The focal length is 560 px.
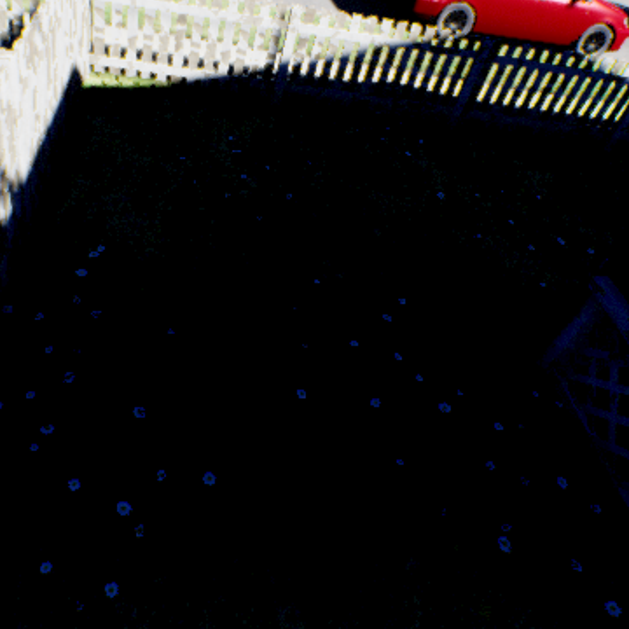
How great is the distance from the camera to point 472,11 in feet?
32.3

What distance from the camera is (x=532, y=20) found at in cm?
1004

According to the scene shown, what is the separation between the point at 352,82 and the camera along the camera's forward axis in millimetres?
7127

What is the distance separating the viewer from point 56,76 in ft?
15.5

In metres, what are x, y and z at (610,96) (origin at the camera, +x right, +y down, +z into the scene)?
(4.08, -3.08, 7.89)

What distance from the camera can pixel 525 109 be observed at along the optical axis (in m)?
7.84

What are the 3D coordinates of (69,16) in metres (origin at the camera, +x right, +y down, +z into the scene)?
(-2.42, -2.92, 4.88)

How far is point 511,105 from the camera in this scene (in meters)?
7.76

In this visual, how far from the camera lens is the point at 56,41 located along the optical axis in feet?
15.1

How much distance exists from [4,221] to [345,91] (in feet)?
16.1

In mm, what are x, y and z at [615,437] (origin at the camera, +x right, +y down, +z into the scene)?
(2120, 826, 4492)

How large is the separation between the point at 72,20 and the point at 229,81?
2.18 meters

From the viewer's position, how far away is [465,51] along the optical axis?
22.9 ft

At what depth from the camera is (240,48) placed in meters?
6.52
